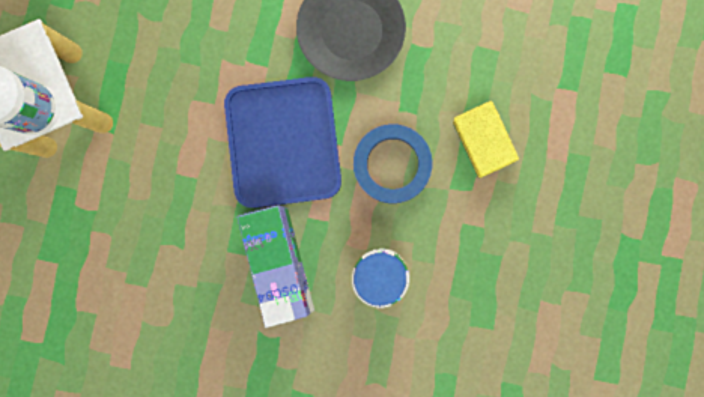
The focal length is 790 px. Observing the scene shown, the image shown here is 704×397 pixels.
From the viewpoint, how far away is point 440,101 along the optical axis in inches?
46.52

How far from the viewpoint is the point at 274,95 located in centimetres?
119.4

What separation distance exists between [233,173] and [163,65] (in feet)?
0.642

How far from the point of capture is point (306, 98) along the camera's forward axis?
1191 millimetres

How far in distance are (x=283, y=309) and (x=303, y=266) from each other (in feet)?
0.353

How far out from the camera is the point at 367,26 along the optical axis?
3.904 feet

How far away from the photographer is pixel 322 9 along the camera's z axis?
1.192 meters

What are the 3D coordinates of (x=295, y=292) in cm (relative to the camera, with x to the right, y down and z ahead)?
(-7.5, 12.7, 108.5)

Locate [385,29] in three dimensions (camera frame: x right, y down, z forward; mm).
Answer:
(51, -253, 1185)

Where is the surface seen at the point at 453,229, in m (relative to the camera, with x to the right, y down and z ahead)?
(0.151, 0.046, 1.171)

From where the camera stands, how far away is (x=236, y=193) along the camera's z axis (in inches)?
46.47

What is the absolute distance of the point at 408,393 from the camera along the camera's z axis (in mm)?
1162

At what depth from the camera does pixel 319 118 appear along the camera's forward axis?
1188 mm

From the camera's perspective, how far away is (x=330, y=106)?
3.868 ft
